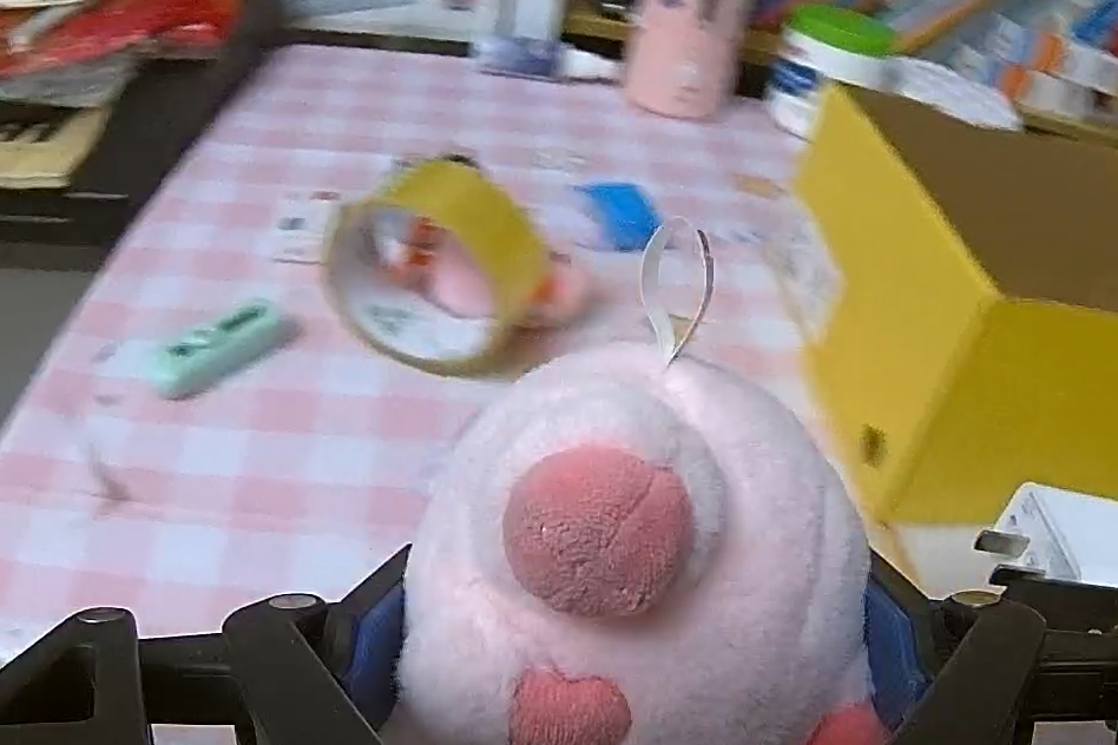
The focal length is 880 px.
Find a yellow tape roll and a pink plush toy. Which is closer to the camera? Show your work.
Yellow tape roll: at (442, 193), depth ≈ 34.7 cm
Pink plush toy: at (638, 561), depth ≈ 10.1 cm
Compare the depths: 10.1 < 34.7
Answer: pink plush toy
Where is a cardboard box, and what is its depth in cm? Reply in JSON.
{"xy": [1012, 311], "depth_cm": 29.2}
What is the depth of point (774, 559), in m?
0.108
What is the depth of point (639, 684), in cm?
10.1
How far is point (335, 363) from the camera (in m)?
0.372
